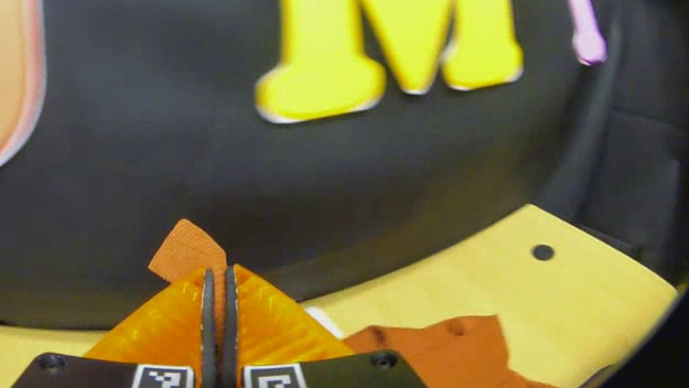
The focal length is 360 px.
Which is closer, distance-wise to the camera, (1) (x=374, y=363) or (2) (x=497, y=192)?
(1) (x=374, y=363)

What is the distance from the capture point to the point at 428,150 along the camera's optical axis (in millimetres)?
406

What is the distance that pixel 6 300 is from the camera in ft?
0.95

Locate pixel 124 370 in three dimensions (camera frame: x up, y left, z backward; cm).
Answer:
(-5.0, 4.3, -6.0)

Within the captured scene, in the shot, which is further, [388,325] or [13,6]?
[388,325]

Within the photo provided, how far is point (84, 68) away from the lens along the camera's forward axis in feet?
0.68

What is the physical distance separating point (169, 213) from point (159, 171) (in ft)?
0.17

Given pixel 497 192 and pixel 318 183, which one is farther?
pixel 497 192

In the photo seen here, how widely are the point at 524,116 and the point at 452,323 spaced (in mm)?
338

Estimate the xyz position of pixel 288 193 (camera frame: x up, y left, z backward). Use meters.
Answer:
(0.001, 0.056, -0.349)

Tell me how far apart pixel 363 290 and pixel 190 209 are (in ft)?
1.17

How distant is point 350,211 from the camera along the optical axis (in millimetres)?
416

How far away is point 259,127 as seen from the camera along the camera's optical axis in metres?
0.30

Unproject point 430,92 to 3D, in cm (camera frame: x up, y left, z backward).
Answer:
(11.6, -9.7, -35.7)

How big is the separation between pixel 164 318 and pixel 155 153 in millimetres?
219

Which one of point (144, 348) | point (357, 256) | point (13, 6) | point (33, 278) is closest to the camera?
point (144, 348)

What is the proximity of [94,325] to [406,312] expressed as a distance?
0.46 m

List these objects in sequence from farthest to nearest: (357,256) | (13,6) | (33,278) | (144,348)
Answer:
(357,256)
(33,278)
(13,6)
(144,348)

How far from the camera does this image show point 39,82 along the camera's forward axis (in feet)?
0.63

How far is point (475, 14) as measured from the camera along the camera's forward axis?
0.34 meters

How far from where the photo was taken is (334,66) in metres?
0.29

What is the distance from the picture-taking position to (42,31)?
0.17 metres

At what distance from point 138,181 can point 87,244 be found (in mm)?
104
